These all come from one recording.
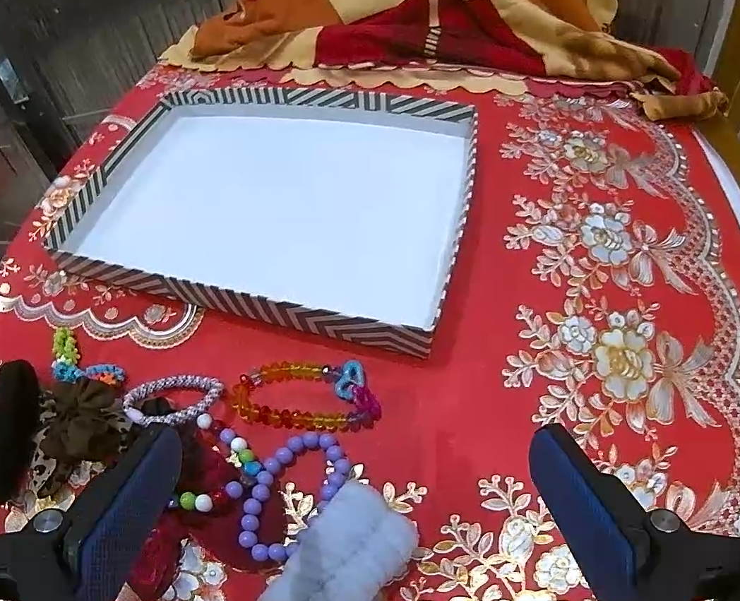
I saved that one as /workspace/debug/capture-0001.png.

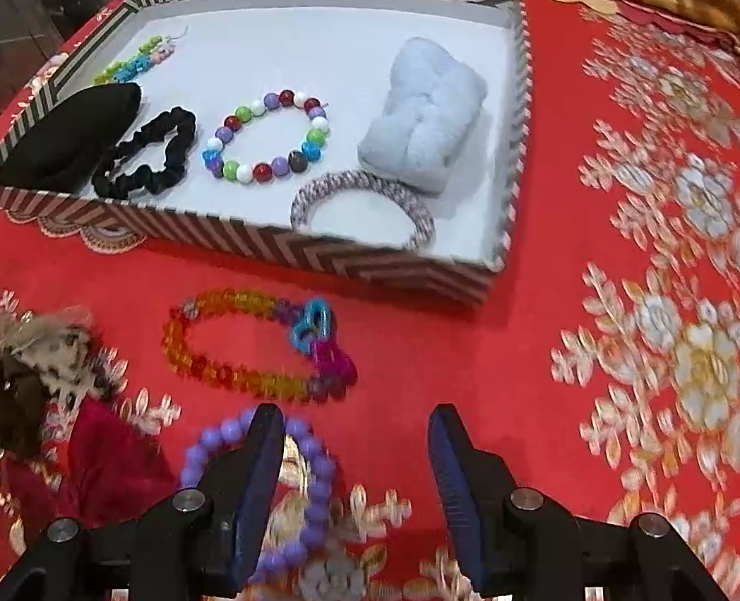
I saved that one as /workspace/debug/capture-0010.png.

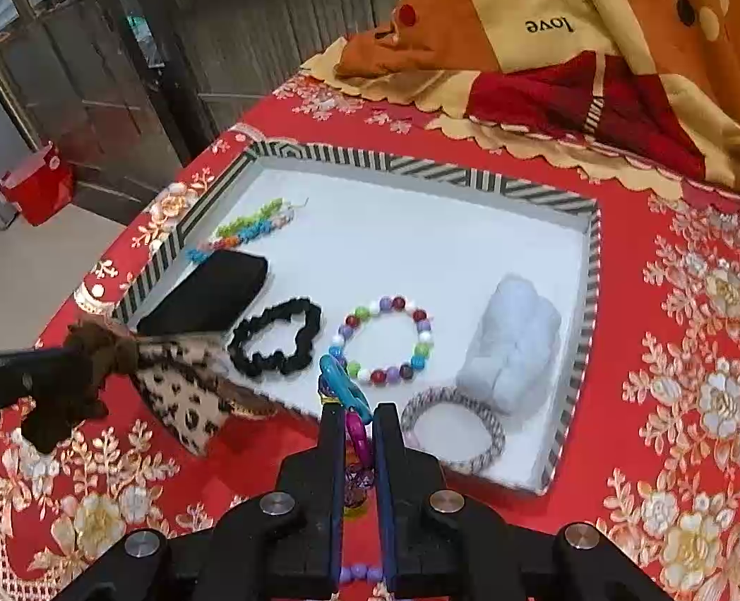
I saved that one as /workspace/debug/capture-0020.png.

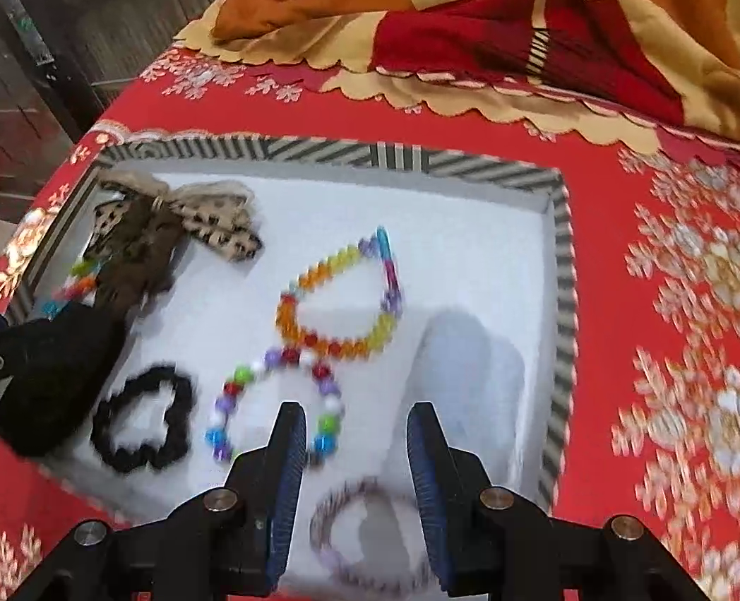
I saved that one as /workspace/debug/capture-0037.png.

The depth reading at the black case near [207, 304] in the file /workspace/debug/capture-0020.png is 295 mm.
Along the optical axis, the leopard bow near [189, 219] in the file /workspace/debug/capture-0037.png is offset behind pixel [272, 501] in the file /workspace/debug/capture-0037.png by 171 mm.
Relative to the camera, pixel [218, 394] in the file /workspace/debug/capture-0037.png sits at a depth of 214 mm.
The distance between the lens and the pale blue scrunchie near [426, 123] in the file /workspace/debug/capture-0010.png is 173 mm.
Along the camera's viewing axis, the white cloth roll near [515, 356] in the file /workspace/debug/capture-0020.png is 235 mm out.
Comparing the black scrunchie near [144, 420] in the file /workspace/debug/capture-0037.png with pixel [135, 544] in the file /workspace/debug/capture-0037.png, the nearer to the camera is pixel [135, 544] in the file /workspace/debug/capture-0037.png.
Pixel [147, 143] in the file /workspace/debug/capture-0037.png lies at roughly 273 mm from the camera.
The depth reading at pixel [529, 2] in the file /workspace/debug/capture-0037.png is 312 mm.
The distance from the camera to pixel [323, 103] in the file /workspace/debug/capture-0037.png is 324 mm.
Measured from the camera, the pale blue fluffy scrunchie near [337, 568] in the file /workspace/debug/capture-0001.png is 166 mm away.
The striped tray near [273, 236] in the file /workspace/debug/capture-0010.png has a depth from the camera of 164 mm.
